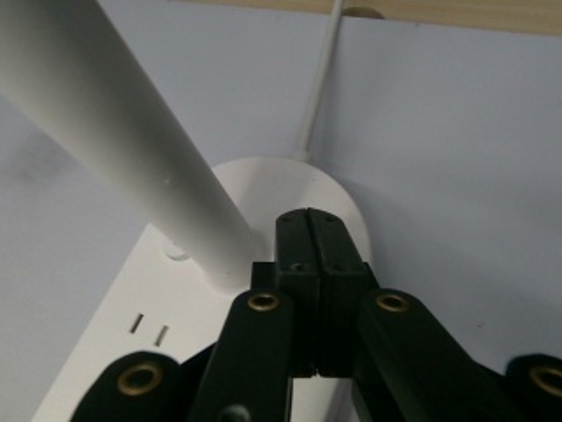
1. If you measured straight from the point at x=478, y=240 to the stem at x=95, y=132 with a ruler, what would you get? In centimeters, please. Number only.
15.0
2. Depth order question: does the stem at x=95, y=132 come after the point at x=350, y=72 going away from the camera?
No.
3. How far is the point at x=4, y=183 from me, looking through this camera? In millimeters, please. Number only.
247
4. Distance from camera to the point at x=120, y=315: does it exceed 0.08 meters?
Yes.
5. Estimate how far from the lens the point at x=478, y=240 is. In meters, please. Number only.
0.160
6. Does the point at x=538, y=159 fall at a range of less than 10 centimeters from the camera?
No.
